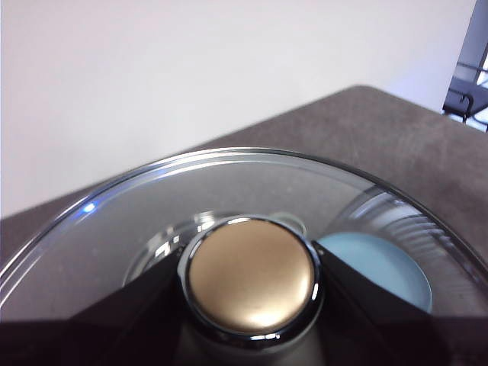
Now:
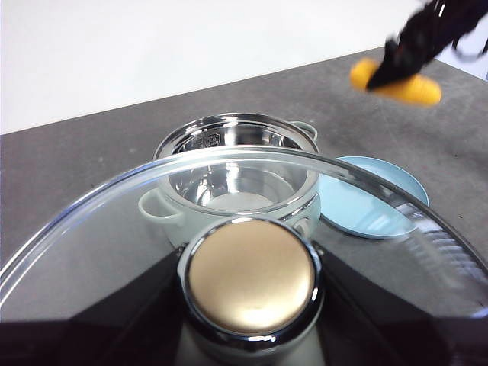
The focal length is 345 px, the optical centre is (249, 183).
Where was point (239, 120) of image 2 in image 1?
[213, 220]
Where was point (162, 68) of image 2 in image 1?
[121, 144]
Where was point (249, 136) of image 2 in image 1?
hidden
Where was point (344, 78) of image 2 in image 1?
[314, 129]
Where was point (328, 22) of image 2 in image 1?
[291, 74]
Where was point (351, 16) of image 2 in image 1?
[314, 65]
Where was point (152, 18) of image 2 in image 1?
[104, 97]
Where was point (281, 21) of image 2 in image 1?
[244, 80]
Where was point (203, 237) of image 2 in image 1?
moved
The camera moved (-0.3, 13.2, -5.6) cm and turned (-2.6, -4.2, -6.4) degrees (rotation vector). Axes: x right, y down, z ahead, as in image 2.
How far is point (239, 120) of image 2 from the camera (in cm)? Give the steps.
In image 1: (213, 220)
Lens distortion: small
Without the rotation = (213, 220) rotated by (2.6, 4.2, 6.4) degrees = (235, 201)
Shift in y = 201 - 120 = 81 px
Pixels from centre = 201 - 183 = 18 px
Depth = (focal length * move down - pixels from centre * move ahead) / shift = (345 * 13.2 - 18 * (-5.6)) / 81 = (4554 - (-100.8)) / 81 = 4654.8 / 81 = 57.5 cm
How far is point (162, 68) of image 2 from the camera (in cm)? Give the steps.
In image 1: (121, 144)
Lens distortion: small
Without the rotation = (121, 144) rotated by (2.6, 4.2, 6.4) degrees = (154, 117)
Shift in y = 117 - 68 = 49 px
Pixels from centre = 117 - 183 = -66 px
Depth = (focal length * move down - pixels from centre * move ahead) / shift = (345 * 13.2 - (-66) * (-5.6)) / 49 = (4554 - 369.6) / 49 = 4184.4 / 49 = 85.4 cm
